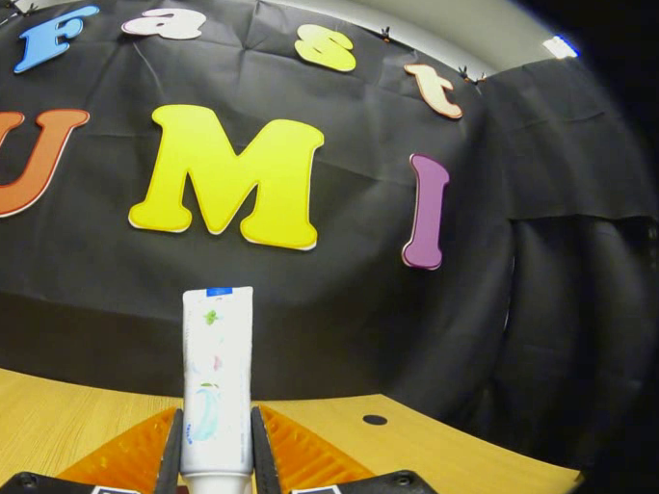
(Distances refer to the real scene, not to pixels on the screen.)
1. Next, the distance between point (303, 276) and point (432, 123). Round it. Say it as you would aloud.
Sixty-six centimetres.
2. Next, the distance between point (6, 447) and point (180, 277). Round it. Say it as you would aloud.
Thirty-nine centimetres.
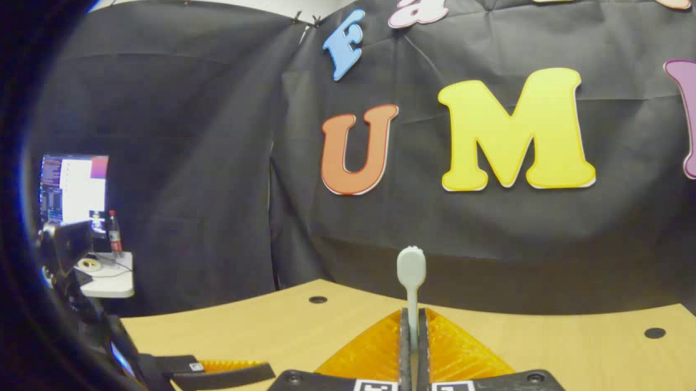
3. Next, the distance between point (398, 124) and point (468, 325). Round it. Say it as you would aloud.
Sixty-two centimetres.
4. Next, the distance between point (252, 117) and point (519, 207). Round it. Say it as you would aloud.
One hundred nine centimetres.
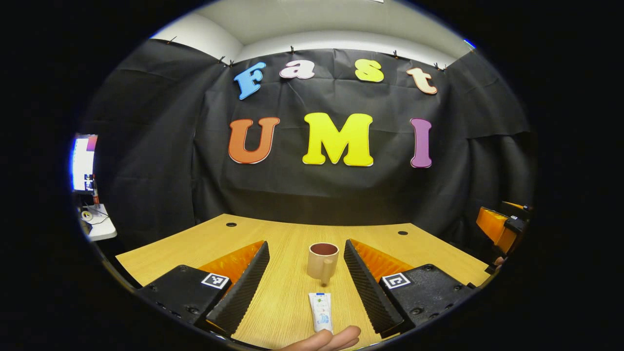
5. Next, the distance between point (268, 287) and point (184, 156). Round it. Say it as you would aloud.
Eighty-seven centimetres.
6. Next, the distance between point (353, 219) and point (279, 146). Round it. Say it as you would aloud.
Fifty-four centimetres.
